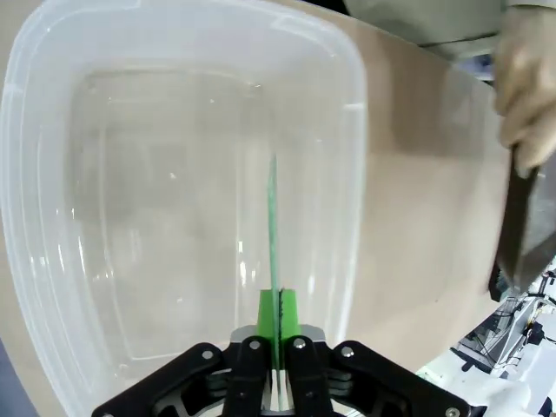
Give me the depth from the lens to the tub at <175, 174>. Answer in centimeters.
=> From the lens, the tub at <175, 174> is about 24.2 centimeters away.
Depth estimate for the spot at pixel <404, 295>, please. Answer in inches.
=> From where the picture was taken, the spot at pixel <404, 295> is about 17.7 inches away.
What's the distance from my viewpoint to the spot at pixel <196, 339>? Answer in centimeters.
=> The distance between the lens and the spot at pixel <196, 339> is 28.6 centimeters.
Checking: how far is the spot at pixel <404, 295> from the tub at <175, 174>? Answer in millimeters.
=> Measured in 3D, the distance from the spot at pixel <404, 295> to the tub at <175, 174> is 381 millimeters.
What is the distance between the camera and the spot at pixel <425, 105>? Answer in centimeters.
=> The distance from the camera to the spot at pixel <425, 105> is 37.7 centimeters.
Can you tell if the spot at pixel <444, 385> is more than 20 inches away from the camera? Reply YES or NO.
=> YES.
